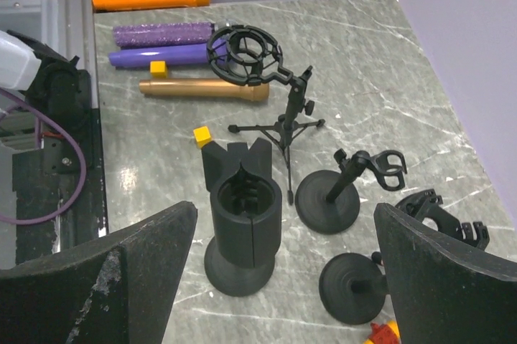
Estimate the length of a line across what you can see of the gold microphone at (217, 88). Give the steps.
True span ≈ 23.4 cm
Opposite edges: (138, 84), (268, 92)
Span in pixels = √((268 − 138)² + (92 − 84)²) = 130 px
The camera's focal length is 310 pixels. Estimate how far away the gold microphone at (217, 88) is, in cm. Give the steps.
Distance from the camera = focal length × true span ÷ span in pixels = 310 × 23.4 ÷ 130 = 55.8 cm
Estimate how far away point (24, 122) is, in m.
0.52
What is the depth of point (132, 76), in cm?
58.9
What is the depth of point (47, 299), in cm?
6.3
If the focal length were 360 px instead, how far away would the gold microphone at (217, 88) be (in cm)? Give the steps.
Distance from the camera = focal length × true span ÷ span in pixels = 360 × 23.4 ÷ 130 = 64.8 cm
